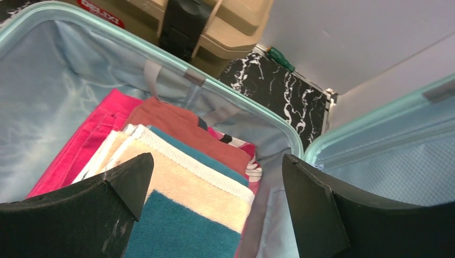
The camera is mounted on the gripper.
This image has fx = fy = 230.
Q: Figure out the distance from the fingertips to the towel at (182, 194). In cm, please. Roughly is fine.
A: 12cm
